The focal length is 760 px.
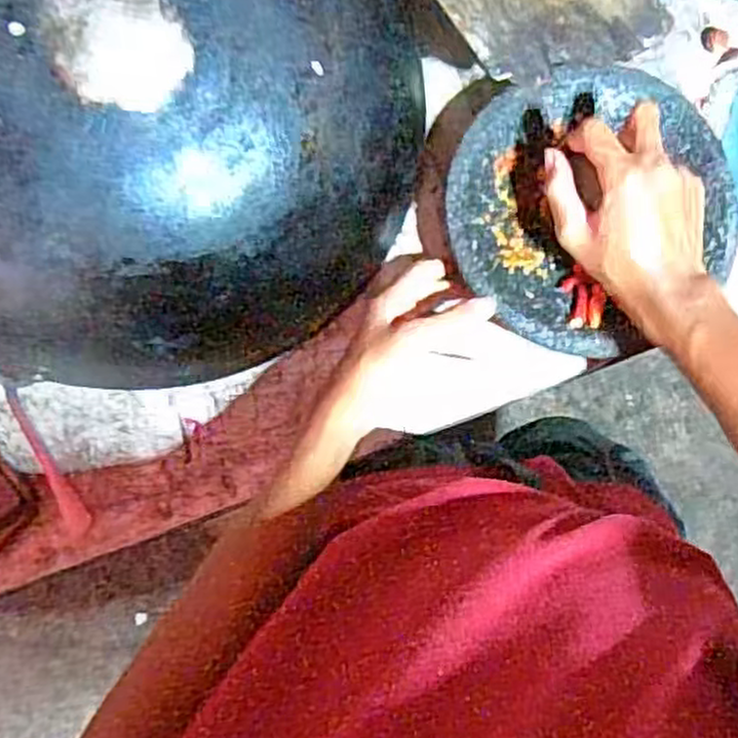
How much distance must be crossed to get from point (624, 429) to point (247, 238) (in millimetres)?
1124

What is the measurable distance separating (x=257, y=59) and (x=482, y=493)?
274 mm

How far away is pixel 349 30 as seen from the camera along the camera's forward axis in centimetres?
47.0

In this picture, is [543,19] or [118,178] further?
[543,19]

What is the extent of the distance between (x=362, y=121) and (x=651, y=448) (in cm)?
111.1

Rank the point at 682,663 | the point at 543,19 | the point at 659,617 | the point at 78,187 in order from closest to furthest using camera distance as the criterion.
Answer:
the point at 682,663 < the point at 659,617 < the point at 78,187 < the point at 543,19

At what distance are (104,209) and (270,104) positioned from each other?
10.7cm

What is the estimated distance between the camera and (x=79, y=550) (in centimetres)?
56.9

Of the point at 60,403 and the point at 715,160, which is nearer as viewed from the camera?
the point at 715,160

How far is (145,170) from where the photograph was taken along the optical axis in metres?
0.438

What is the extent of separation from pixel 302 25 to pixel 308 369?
0.763ft

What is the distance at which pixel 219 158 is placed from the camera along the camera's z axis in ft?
1.460

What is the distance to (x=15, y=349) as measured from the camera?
20.09 inches

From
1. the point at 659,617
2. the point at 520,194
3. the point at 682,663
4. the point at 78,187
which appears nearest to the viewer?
the point at 682,663

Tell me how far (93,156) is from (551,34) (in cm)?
29.2

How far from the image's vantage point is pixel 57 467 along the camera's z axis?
1.885ft

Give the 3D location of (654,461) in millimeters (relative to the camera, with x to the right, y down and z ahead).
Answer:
(552, 178, 1387)

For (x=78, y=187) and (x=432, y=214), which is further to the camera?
(x=432, y=214)

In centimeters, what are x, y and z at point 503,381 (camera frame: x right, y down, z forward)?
(10.8, 1.0, 58.5)

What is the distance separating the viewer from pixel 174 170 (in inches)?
17.33

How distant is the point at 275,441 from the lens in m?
0.567

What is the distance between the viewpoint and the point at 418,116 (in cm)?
56.3

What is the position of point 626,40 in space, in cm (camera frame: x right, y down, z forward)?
(17.3, -21.8, 48.7)
